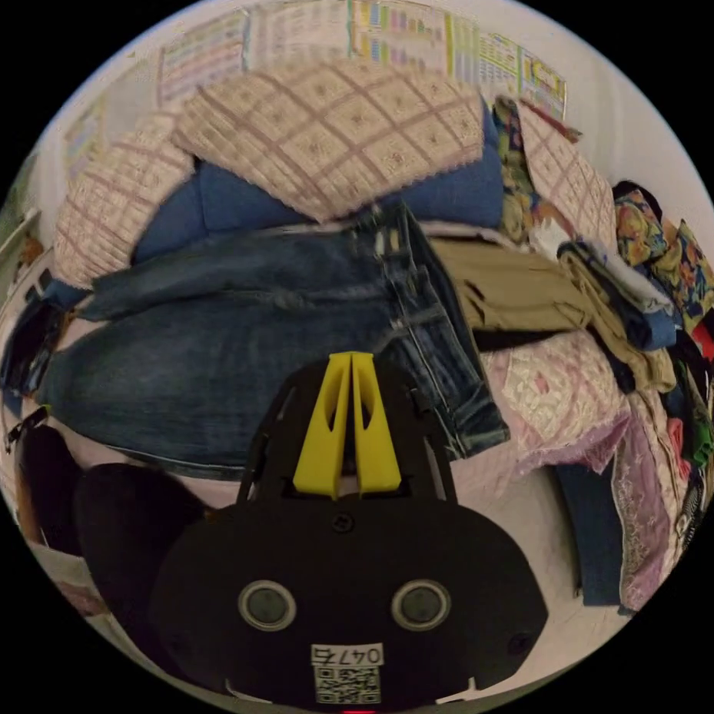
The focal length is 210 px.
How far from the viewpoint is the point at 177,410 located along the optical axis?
278mm

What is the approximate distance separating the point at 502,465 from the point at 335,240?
686mm

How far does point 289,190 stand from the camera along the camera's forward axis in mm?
598

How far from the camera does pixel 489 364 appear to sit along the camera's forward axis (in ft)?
1.140

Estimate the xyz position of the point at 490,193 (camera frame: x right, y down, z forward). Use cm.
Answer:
(58.6, -71.8, 67.3)

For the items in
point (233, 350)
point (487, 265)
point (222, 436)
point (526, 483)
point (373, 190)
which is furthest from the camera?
point (526, 483)

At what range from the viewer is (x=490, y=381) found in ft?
1.075

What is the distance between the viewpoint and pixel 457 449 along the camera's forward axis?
23.3cm

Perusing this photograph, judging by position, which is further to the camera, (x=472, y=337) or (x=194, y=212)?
(x=194, y=212)

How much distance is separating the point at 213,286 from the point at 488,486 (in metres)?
0.722

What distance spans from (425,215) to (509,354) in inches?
25.91

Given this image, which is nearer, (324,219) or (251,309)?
(251,309)

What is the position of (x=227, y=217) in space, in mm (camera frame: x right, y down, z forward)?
(-508, -544, 650)

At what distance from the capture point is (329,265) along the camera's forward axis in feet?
1.652

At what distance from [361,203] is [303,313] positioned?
1.803 ft

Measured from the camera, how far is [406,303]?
376mm

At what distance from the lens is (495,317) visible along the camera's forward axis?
13.97 inches

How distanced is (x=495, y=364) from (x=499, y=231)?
90.7cm

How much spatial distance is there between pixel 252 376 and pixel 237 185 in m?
0.746

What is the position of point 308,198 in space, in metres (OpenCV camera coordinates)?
(-0.170, -0.551, 0.625)

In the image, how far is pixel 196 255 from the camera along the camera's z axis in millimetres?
614

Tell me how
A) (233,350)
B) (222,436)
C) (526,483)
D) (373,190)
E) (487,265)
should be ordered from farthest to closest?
(526,483) → (373,190) → (487,265) → (233,350) → (222,436)

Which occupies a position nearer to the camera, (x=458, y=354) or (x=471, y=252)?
(x=458, y=354)
